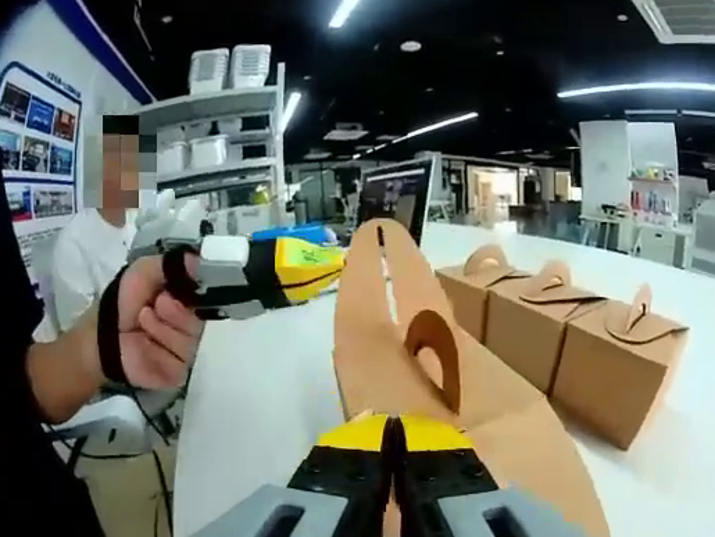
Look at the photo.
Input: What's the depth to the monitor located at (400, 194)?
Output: About 70.5 centimeters from the camera.
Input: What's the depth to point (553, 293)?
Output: About 22.9 centimeters from the camera.
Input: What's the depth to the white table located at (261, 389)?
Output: About 28.1 centimeters from the camera.
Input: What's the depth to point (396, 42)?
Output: About 246.9 centimeters from the camera.
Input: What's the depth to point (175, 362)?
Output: About 17.7 centimeters from the camera.
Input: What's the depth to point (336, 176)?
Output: About 547.7 centimeters from the camera.
